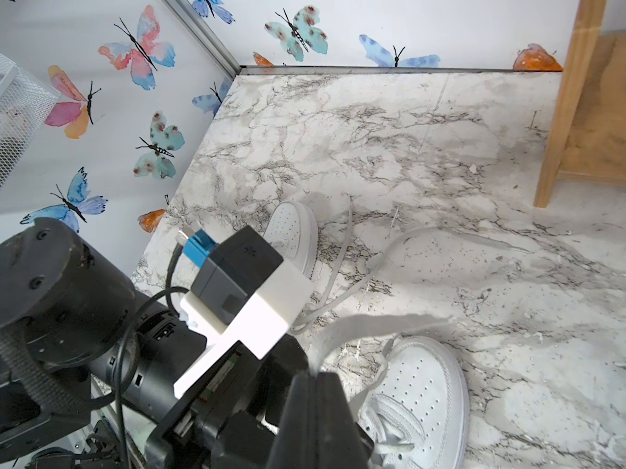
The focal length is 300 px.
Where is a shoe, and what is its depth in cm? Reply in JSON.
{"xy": [292, 227], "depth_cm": 42.9}
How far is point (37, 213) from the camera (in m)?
0.577
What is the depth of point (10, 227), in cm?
55.3
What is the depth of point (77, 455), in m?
0.453
